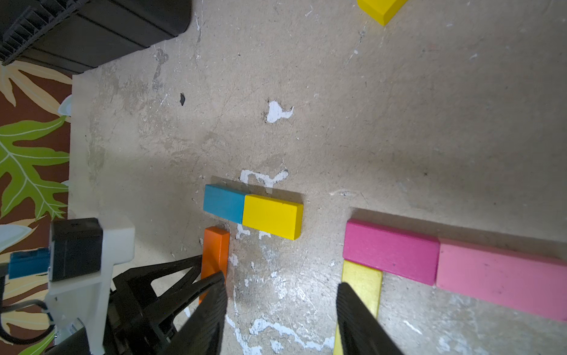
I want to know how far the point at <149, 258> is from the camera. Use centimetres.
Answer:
That's 32.1 cm.
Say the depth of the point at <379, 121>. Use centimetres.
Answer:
The point at <379, 121> sits about 16.7 cm away.
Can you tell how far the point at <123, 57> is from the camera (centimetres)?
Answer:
The depth is 35.2 cm.
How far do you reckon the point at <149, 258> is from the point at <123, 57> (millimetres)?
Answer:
My estimate is 324 mm.
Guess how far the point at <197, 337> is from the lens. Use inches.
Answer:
Roughly 2.6 in from the viewpoint.
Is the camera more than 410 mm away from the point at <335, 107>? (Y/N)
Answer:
N.
